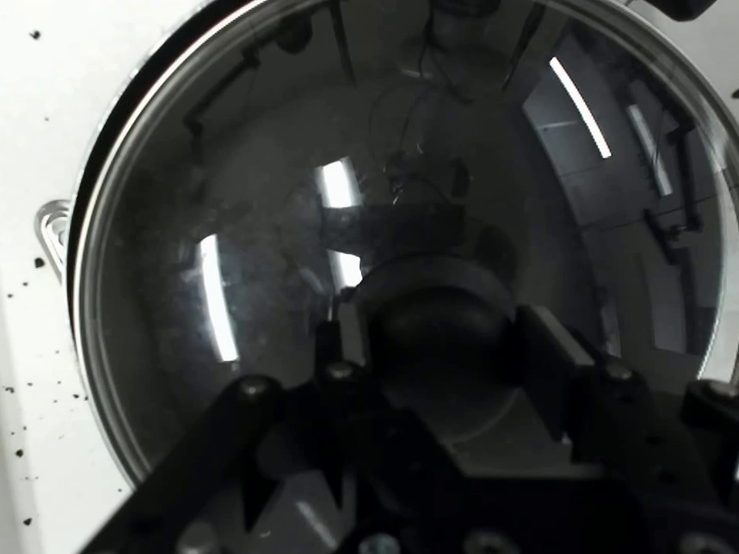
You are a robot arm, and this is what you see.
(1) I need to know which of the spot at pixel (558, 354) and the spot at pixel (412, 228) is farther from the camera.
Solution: spot at pixel (412, 228)
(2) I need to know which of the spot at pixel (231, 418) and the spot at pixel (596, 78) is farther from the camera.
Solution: spot at pixel (596, 78)
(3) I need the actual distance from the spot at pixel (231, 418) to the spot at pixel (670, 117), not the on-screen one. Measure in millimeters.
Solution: 188
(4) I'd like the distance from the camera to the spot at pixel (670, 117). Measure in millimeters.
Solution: 209
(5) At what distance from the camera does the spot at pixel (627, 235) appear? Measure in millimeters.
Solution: 213
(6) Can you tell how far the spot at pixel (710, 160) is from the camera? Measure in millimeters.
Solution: 211
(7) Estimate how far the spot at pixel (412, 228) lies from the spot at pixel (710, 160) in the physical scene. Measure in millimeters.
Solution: 110
